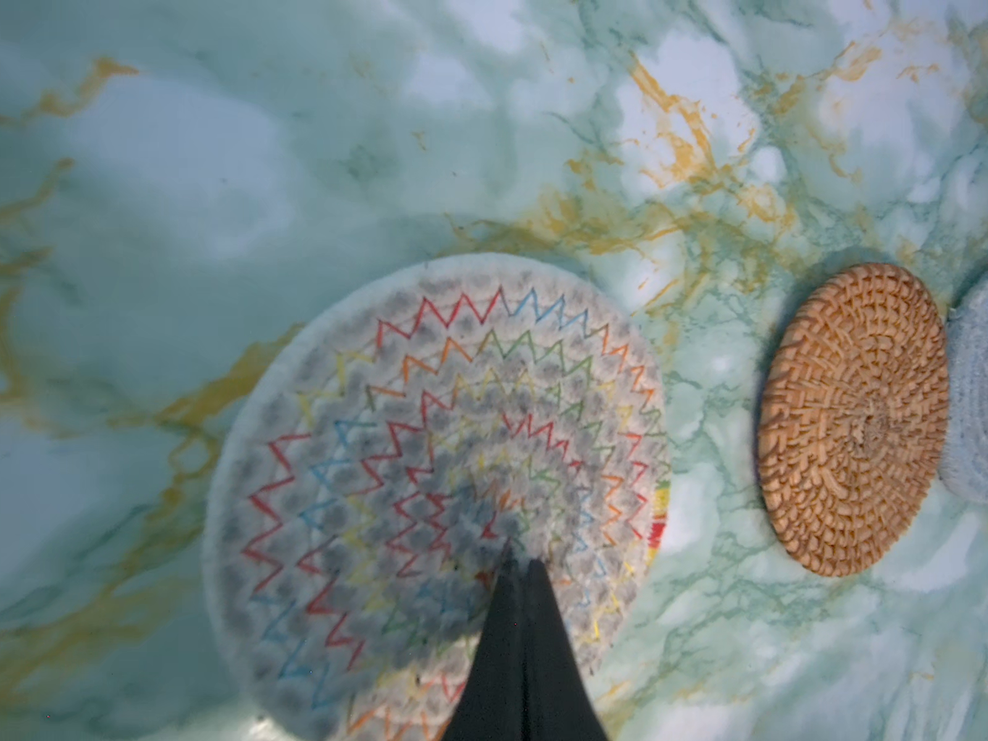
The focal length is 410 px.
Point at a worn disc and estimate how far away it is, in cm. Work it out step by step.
Position in the image: (854, 397)
Opposite edges: (835, 575), (871, 264)
Span in the image = sqrt((871 - 835)^2 + (575 - 264)^2) = 313 px
Real span: about 10.4 cm
Depth = focal length * real span / span in the image = 410 * 10.4 / 313 = 13.6 cm
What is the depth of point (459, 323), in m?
0.086
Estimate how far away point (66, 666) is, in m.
0.070
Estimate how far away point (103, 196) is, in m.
0.068
